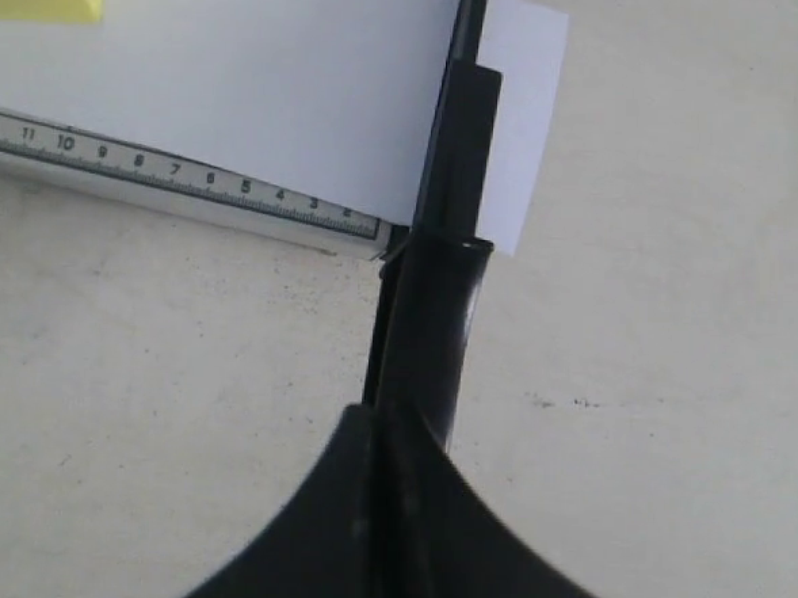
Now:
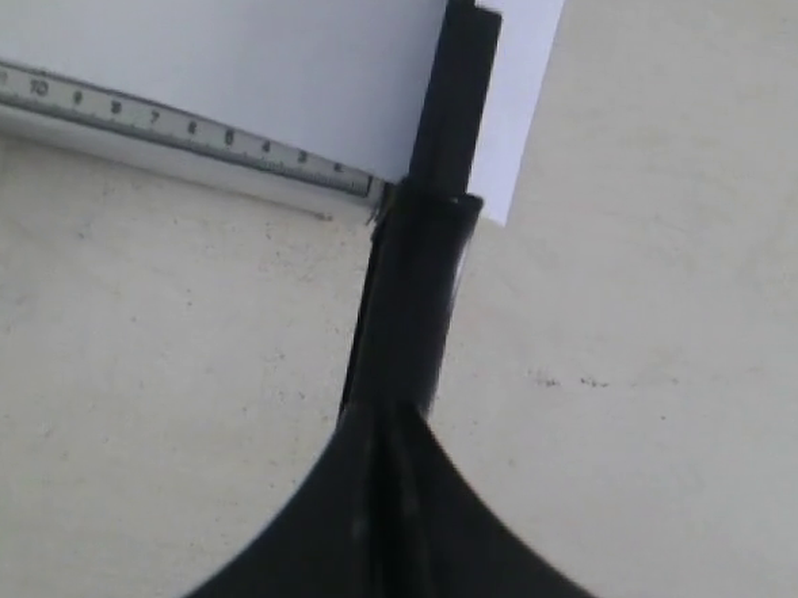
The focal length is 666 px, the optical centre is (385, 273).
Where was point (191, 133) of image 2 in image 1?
[210, 183]
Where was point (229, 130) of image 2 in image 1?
[246, 180]
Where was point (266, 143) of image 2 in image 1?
[280, 191]
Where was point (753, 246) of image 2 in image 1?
[731, 272]
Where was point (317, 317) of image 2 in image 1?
[324, 347]
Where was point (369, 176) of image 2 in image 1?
[376, 220]
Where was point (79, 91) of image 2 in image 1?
[104, 146]
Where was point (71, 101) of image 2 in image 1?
[96, 155]
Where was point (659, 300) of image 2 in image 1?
[644, 324]
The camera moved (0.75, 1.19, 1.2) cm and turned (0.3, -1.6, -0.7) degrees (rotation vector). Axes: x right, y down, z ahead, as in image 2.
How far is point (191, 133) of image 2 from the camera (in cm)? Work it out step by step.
Match in image 1: (210, 183)
Lens distortion: small
Without the rotation = (210, 183) rotated by (-0.3, 1.6, 0.7) degrees = (231, 185)
Shift in y = 185 - 133 = 52 px
Pixels from centre = 185 - 273 = -88 px
Depth = (focal length × move down - pixels from centre × move ahead) / shift = (666 × 1.19 - (-88) × 1.2) / 52 = (792.54 - (-105.6)) / 52 = 898.14 / 52 = 17.3 cm
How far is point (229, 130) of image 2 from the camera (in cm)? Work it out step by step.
Match in image 1: (246, 180)
Lens distortion: small
Without the rotation = (246, 180) rotated by (-0.3, 1.6, 0.7) degrees = (267, 182)
Shift in y = 182 - 130 = 52 px
Pixels from centre = 182 - 273 = -91 px
Depth = (focal length × move down - pixels from centre × move ahead) / shift = (666 × 1.19 - (-91) × 1.2) / 52 = (792.54 - (-109.2)) / 52 = 901.74 / 52 = 17.3 cm
